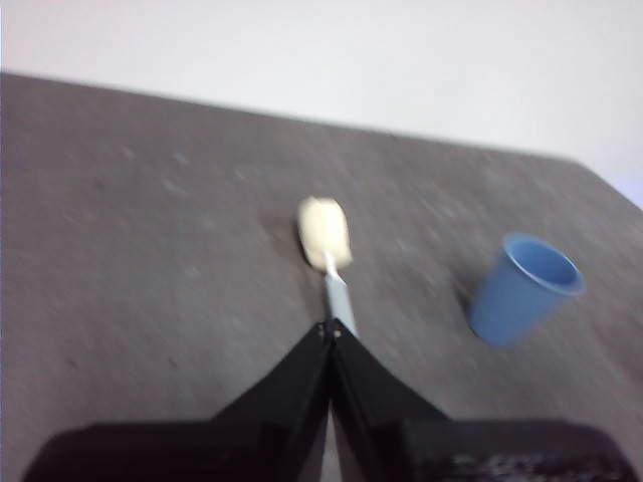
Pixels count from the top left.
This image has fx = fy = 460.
By how much should the gripper move forward to bring its tips level with the tape at (559,149)? I need it in millimeters.
Answer:
The camera can't see the tape from here.
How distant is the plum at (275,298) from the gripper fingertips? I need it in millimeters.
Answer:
The camera can't see the plum from here.
What is the lateral distance, with direction, from the gripper tips to the cup at (525,289)? I need it in millimeters.
Answer:
194 mm right or so.
